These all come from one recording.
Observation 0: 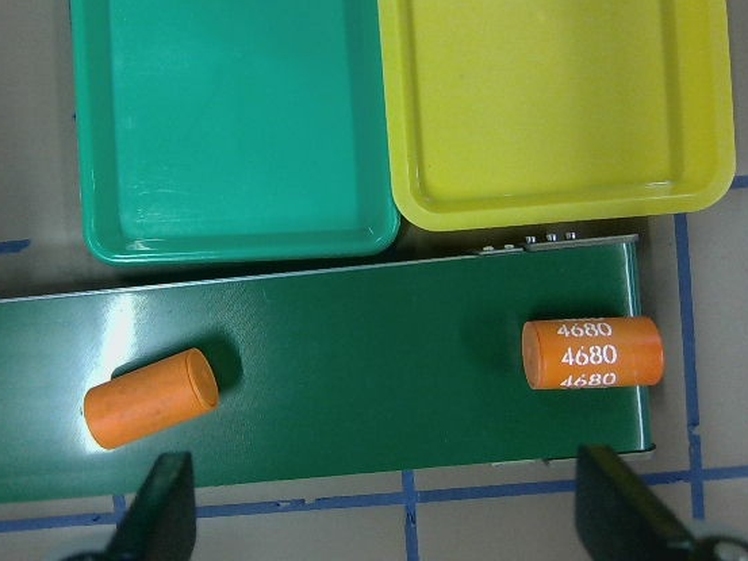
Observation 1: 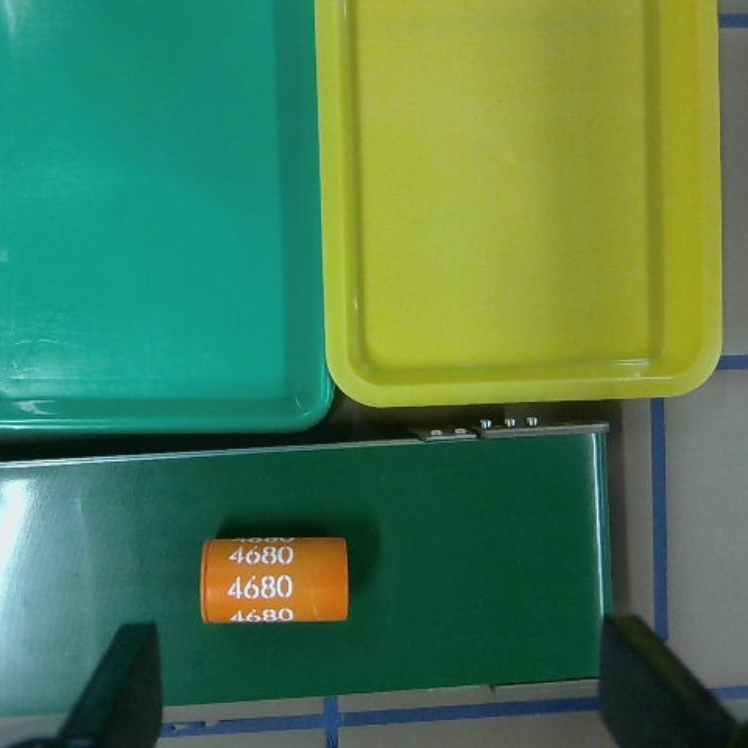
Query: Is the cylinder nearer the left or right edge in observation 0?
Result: right
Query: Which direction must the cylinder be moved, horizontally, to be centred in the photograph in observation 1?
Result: right
